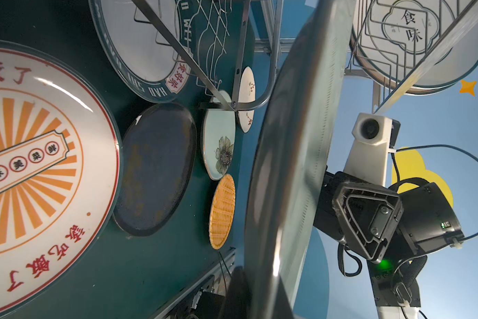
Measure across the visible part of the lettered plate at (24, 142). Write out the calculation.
Actual span ≈ 18.0 cm
Opposite edges: (23, 46), (23, 301)
Span in the image = 301 − 46 = 255 px
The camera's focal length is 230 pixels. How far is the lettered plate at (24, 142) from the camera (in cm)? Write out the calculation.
Depth = focal length × actual span ÷ span in the image = 230 × 18.0 ÷ 255 = 16.2 cm
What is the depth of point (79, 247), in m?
0.219
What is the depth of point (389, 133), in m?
0.249
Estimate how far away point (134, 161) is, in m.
0.294
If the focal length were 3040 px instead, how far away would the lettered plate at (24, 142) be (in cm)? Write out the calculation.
Depth = focal length × actual span ÷ span in the image = 3040 × 18.0 ÷ 255 = 214.6 cm
